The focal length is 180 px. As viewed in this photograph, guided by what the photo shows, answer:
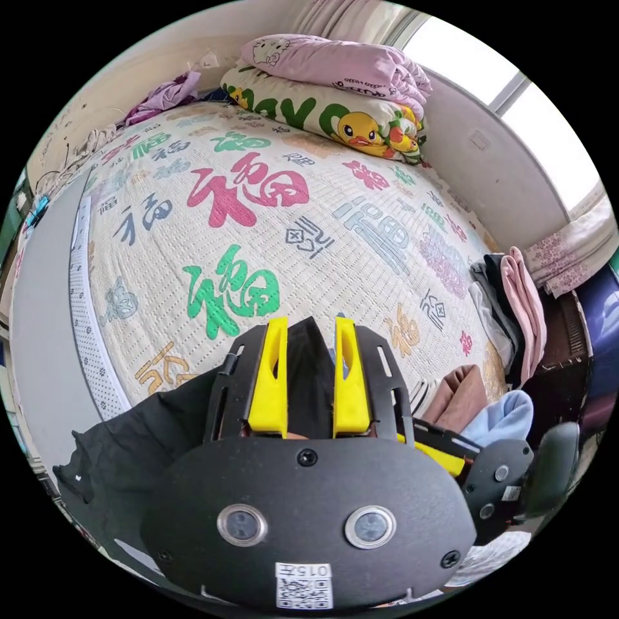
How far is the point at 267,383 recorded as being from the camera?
75 millimetres

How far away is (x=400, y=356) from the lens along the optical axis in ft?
0.69

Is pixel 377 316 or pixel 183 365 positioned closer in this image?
pixel 183 365

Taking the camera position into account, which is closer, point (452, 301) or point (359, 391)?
point (359, 391)

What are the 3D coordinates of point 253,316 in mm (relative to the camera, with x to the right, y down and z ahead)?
(-61, 1, 177)

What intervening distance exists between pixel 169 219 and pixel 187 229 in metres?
0.04

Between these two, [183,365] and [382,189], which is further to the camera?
[382,189]

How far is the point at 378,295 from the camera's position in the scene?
0.754 feet

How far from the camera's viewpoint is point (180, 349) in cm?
14.7

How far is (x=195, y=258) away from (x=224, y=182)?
0.16 meters

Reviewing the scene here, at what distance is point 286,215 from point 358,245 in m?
0.11

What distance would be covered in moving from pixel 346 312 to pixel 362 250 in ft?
0.35

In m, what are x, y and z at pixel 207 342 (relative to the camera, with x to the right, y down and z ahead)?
(-0.102, 0.025, 0.157)

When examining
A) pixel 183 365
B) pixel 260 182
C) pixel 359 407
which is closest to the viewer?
pixel 359 407

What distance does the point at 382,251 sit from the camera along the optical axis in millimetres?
263

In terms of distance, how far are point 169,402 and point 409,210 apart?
534 millimetres

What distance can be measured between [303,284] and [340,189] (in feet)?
0.76

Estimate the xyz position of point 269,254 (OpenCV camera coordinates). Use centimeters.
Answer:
(-5.2, -7.3, 20.6)

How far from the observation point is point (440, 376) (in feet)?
0.74

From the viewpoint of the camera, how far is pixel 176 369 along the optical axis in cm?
14.0

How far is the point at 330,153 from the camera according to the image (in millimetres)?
352

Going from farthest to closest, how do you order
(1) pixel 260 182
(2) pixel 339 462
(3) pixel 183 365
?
(1) pixel 260 182 → (3) pixel 183 365 → (2) pixel 339 462

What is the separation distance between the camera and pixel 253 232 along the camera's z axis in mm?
210
